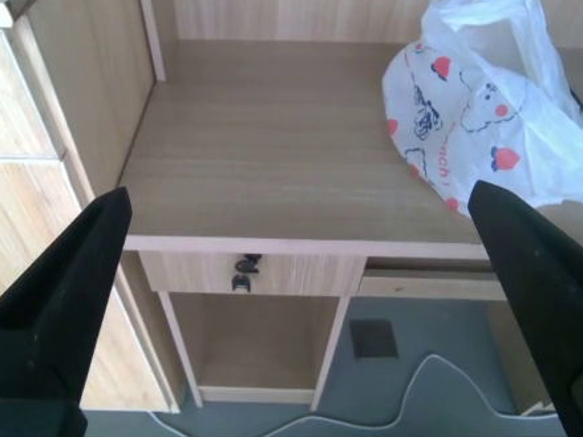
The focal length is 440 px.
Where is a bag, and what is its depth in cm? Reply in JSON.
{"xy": [490, 98], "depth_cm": 42.5}
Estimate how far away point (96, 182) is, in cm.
47.2
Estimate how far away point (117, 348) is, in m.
0.69
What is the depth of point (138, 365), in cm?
74.2
